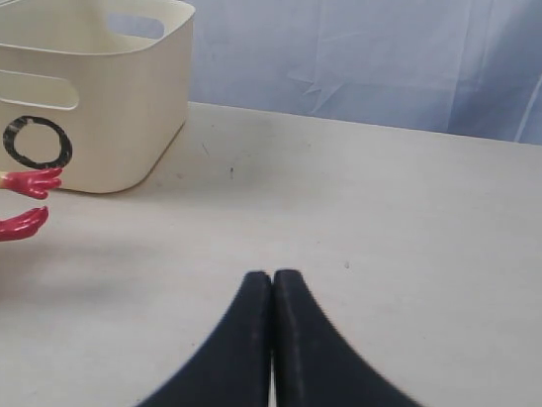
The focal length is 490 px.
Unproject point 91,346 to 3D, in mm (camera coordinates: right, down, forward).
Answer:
(-121, 95, 337)

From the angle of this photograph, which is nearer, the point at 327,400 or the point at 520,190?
the point at 327,400

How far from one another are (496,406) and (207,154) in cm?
38.0

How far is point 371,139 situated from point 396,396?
0.601 meters

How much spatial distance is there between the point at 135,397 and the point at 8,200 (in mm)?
254

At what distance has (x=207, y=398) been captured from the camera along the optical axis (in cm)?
6.8

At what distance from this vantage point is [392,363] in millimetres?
347

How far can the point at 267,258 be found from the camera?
0.426 meters

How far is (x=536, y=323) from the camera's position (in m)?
0.392

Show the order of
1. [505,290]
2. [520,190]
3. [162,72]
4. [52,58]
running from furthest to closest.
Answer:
[520,190] > [162,72] > [505,290] > [52,58]

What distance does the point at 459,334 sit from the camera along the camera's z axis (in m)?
0.375

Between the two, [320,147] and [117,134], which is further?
[320,147]

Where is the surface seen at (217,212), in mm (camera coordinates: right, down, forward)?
(-53, 9, 475)

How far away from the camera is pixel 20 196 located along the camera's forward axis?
1.537 ft

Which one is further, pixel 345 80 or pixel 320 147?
pixel 345 80

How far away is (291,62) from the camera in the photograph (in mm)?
768

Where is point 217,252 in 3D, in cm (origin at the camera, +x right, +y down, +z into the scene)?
(-4.7, 4.2, 42.7)

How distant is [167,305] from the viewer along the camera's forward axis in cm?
37.2

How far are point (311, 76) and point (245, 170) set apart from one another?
0.977 feet

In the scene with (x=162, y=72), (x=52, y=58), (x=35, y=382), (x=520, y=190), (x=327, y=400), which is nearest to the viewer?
(x=327, y=400)

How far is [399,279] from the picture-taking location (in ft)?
1.376

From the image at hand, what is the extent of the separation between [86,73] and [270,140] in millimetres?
273

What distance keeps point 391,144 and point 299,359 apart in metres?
0.589
